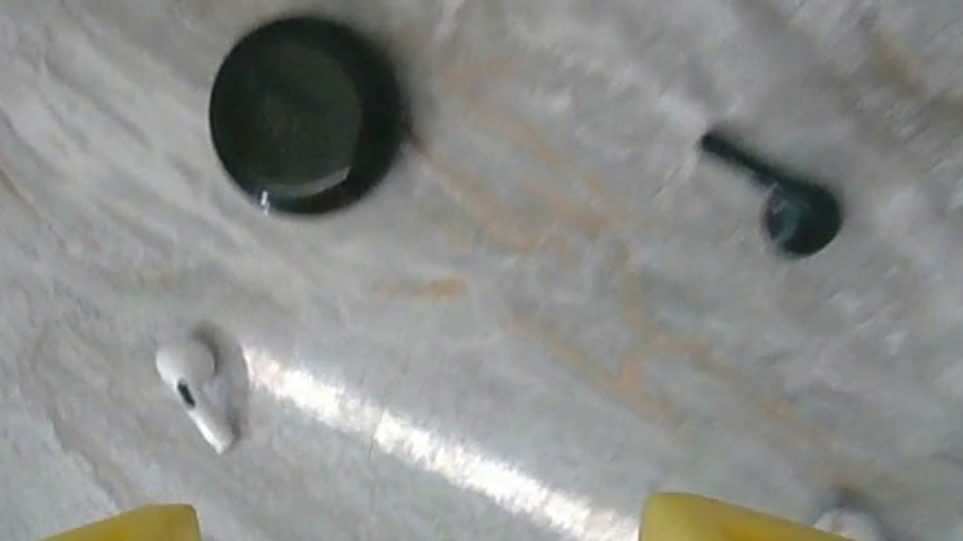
Cropping away the half of the image with the black round disc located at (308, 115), which half would be kept, right or left? -> right
The black round disc would vanish from the frame earliest under a pan in which direction, right or left? -> right
Panning which way, right or left, would carry the white earbud located at (184, 367) out of view before it ever reaches the centre? -> right
Rejecting the object shown higher in the frame, which of the white earbud located at (184, 367) or the black round disc would be chosen? -> the white earbud
